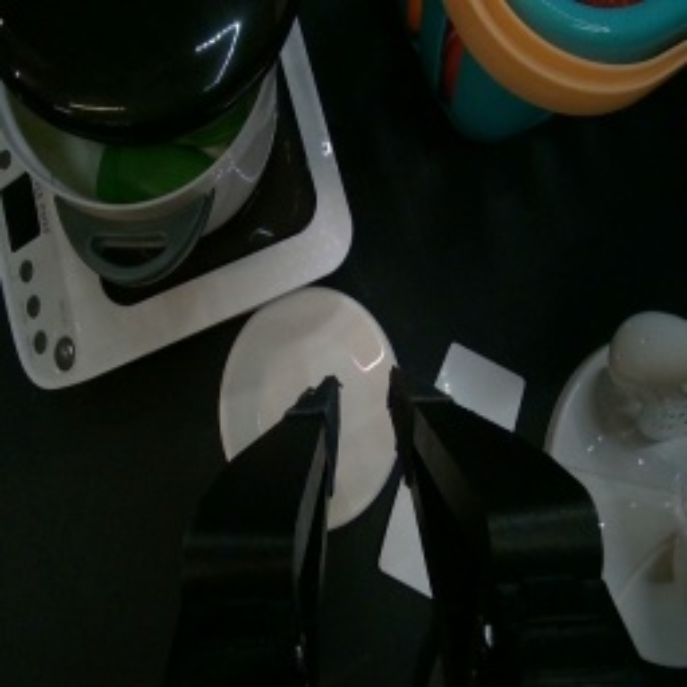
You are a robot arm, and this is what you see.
1. Please tell me the depth of point <406, 275> as seen from the camera.
(a) 24.3 cm
(b) 5.2 cm
(c) 11.2 cm
(a)
2. Between point <669, 106> and point <79, 293>, which is nearer the lens?
(a) point <79, 293>
(b) point <669, 106>
(a)
3. Quick check: how far is point <535, 242> from point <100, 417>?
(a) 25.7 cm
(b) 6.6 cm
(c) 10.4 cm
(d) 16.4 cm
(a)
4. Find the distance between point <605, 385> and the camera.
(a) 23.1 cm
(b) 38.4 cm
(a)
5. Please report the distance between the lens and point <535, 242>.
(a) 53.3 cm
(b) 113.6 cm
(c) 242.1 cm
(d) 25.0 cm
(d)
6. Does the gap between the lens and point <100, 417> exceed 50 cm?
(a) No
(b) Yes
(a)
7. Estimate depth: point <159, 446>.
(a) 10.6 cm
(b) 22.3 cm
(b)
8. Give an estimate of the distance between point <406, 275> and point <605, 385>.
(a) 11.8 cm
(b) 19.0 cm
(a)
